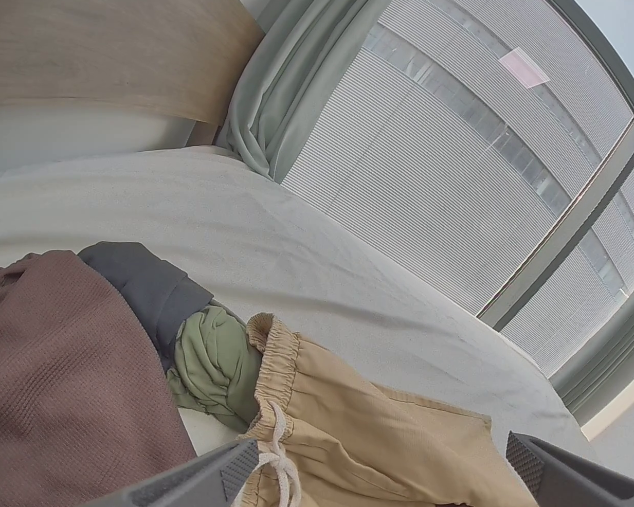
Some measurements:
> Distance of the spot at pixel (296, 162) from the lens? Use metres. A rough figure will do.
Approximately 1.19 metres.
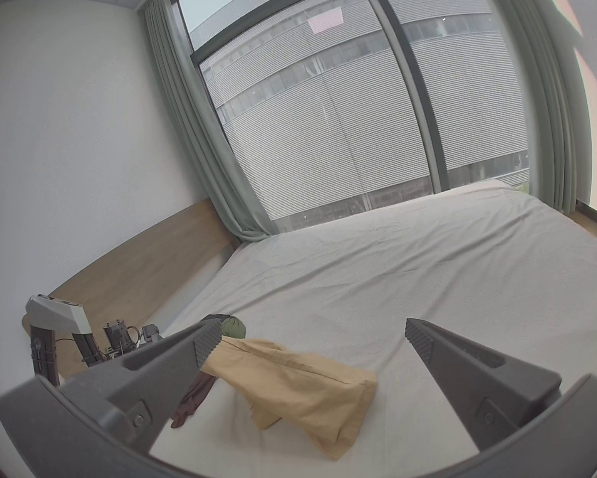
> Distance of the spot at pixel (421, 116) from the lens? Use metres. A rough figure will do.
Approximately 0.96 metres.
